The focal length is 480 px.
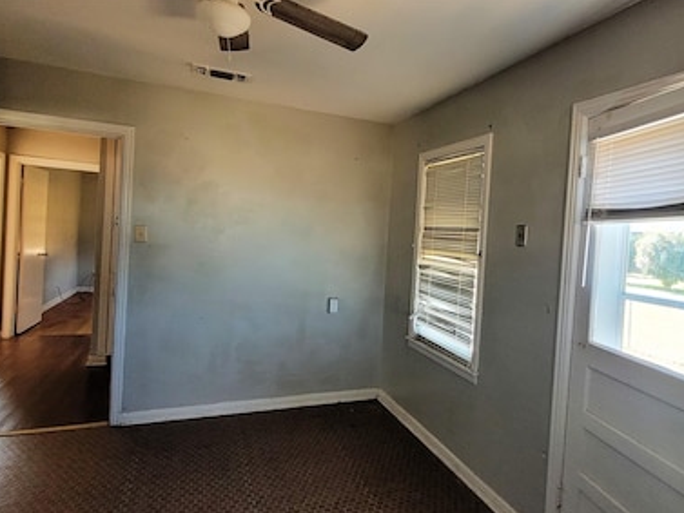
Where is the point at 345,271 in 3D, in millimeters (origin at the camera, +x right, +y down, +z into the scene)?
(46, 113, 3773)

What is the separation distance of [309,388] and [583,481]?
2295 mm

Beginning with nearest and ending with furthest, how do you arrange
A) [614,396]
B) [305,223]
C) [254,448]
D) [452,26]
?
[614,396]
[452,26]
[254,448]
[305,223]

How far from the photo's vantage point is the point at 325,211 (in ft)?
12.1

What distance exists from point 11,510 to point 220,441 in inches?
41.0

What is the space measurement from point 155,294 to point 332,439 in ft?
4.96

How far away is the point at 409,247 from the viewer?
3481mm

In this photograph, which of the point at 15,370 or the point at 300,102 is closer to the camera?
the point at 300,102

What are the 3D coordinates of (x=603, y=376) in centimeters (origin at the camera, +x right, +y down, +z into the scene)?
(99, 45, 172)

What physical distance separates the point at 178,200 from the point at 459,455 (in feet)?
7.89

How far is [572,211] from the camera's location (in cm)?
188

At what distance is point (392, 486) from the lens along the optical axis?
2.60m

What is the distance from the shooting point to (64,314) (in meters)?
7.07

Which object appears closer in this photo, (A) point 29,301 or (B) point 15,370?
(B) point 15,370

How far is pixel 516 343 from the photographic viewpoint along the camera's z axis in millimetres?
2247

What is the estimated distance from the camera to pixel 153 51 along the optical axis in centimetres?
266

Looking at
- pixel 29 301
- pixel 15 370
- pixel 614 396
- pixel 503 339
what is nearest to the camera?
pixel 614 396

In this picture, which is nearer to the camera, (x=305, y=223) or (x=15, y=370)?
(x=305, y=223)

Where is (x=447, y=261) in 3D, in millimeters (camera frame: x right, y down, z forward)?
(663, 34, 2946)

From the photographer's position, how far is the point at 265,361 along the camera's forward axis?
3.65 meters

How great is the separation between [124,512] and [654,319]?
2.45 meters

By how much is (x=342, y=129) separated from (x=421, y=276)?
1.29 metres

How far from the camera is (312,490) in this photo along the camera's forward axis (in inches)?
101
